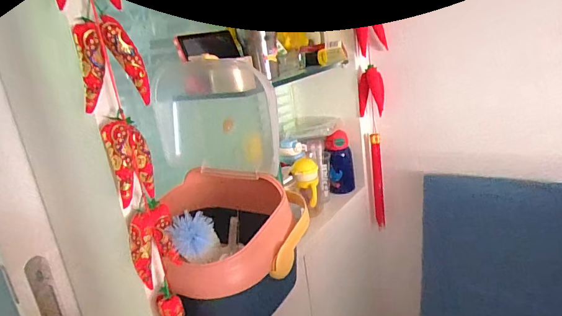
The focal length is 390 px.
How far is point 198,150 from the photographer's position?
872 mm

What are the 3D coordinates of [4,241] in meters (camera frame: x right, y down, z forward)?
(-0.438, 0.133, 0.612)

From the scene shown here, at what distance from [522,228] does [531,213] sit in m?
0.049

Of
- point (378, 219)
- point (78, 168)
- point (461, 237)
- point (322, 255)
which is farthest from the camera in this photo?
point (378, 219)

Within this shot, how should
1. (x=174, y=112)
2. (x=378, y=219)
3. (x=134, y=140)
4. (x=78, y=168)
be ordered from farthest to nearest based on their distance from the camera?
(x=378, y=219), (x=174, y=112), (x=78, y=168), (x=134, y=140)

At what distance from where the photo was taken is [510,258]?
1067 millimetres

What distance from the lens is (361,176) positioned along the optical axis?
1224 millimetres

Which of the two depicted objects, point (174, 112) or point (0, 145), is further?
point (174, 112)

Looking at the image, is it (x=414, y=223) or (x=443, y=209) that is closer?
(x=443, y=209)

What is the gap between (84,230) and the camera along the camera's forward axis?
0.711m

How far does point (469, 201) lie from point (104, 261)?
0.958 m

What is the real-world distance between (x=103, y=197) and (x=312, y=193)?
0.507m

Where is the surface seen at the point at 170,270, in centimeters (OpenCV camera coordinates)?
(-17.5, 17.8, 61.1)

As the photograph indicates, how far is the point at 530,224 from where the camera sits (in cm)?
103.2

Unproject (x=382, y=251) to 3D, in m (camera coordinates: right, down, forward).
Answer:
(0.341, 0.314, 1.299)

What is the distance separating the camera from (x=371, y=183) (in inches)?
48.43

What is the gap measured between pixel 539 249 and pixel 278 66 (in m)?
0.836

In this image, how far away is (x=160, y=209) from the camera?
0.551m

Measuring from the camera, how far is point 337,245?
1.085 m

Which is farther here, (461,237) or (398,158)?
(398,158)

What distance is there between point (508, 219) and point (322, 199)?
512 mm

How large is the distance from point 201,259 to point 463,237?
868 millimetres

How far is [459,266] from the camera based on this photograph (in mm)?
1134
